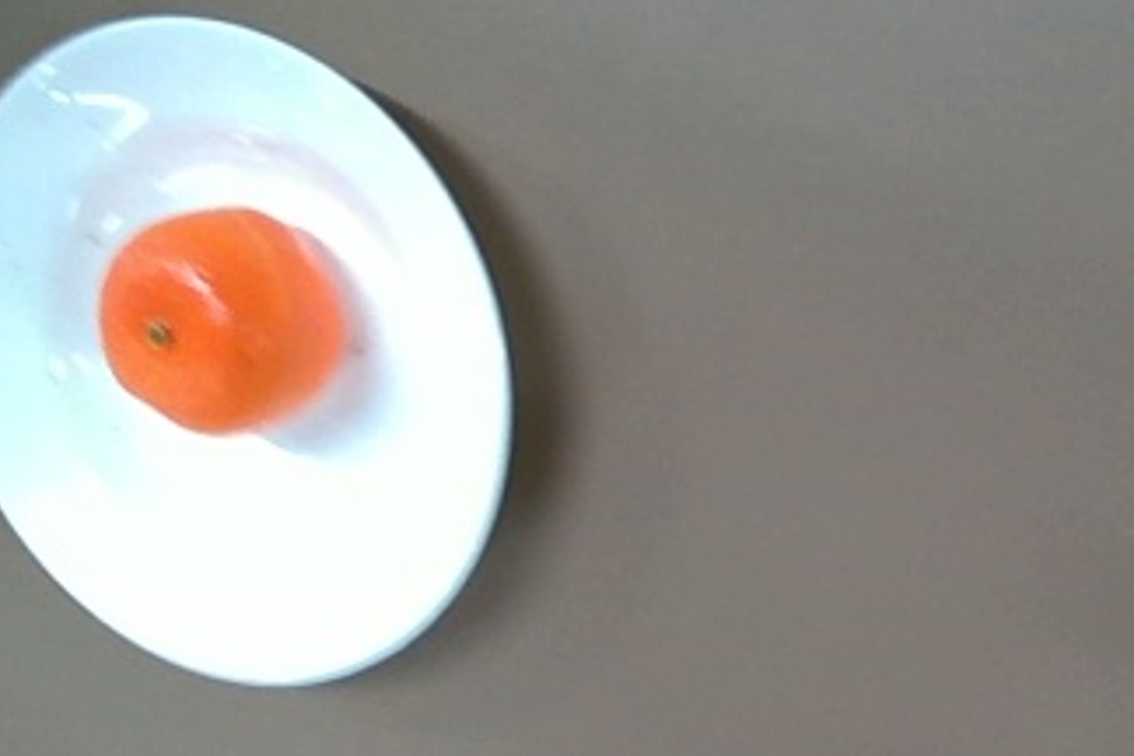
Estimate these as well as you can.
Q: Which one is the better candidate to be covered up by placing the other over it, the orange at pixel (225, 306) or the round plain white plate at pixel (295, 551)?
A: the orange
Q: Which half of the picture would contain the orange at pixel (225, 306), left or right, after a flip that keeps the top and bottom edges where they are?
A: right
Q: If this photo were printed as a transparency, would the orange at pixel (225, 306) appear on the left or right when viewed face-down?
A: right
